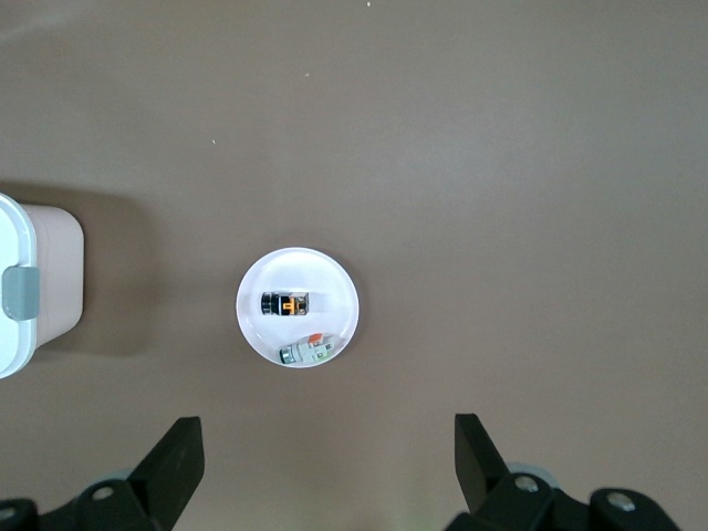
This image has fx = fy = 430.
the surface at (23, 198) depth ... 652 millimeters.
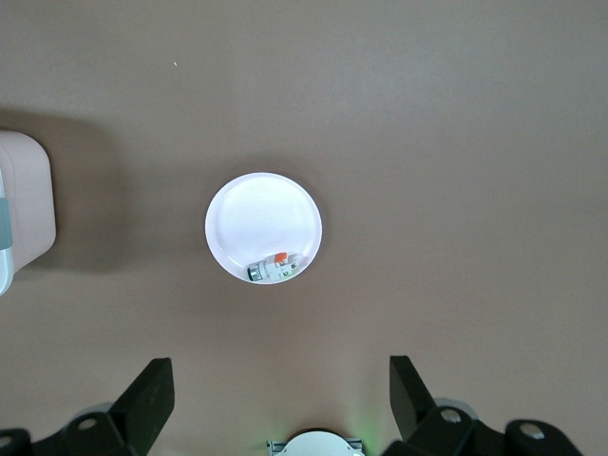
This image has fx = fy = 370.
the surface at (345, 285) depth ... 625 millimeters.
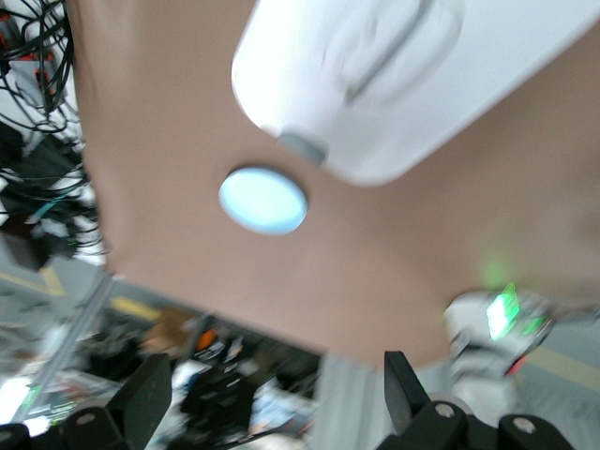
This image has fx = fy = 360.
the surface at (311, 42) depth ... 359 millimeters.
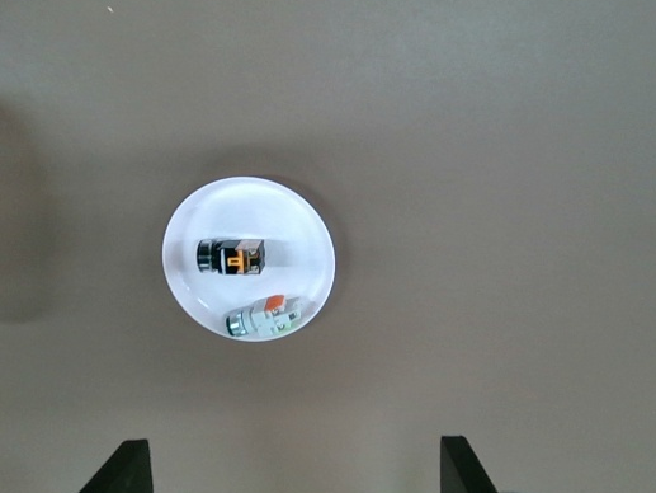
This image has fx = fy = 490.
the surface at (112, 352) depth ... 580 millimeters.
